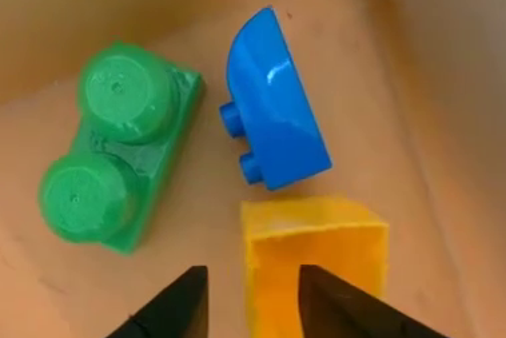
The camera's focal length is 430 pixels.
### To crop the blue block at pixel (274,99) out of this picture while leaving the green block at pixel (119,146) in, which edge, right or left, should the crop come from?
right

### For someone facing the camera, would it be right to tell them the blue block at pixel (274,99) is on their right compared to the green block at pixel (119,146)?
no

### Reading the picture downward from its upper edge, which comes last, the green block at pixel (119,146) or the yellow block at pixel (317,254)?
the yellow block

